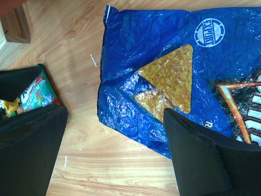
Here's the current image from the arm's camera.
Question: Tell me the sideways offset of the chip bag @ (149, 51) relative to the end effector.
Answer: Right: 0.040 m.

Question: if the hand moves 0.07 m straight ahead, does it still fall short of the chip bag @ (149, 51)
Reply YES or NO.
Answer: YES.

